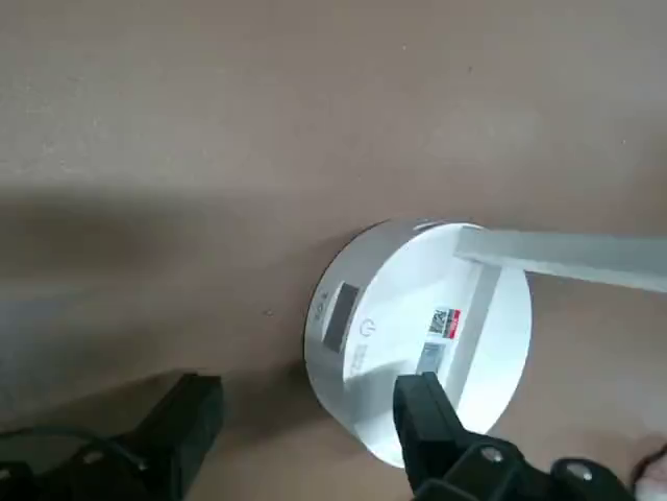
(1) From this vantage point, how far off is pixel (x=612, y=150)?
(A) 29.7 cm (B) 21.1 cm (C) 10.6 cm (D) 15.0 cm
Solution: (A) 29.7 cm
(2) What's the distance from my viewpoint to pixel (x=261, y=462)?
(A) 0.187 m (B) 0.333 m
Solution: (A) 0.187 m
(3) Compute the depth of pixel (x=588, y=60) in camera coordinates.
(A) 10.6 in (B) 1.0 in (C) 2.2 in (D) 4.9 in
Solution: (A) 10.6 in
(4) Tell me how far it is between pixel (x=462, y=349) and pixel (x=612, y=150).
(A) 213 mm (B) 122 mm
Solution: (A) 213 mm
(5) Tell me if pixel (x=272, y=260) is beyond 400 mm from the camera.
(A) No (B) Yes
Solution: (A) No
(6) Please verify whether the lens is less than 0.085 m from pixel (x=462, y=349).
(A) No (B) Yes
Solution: (A) No
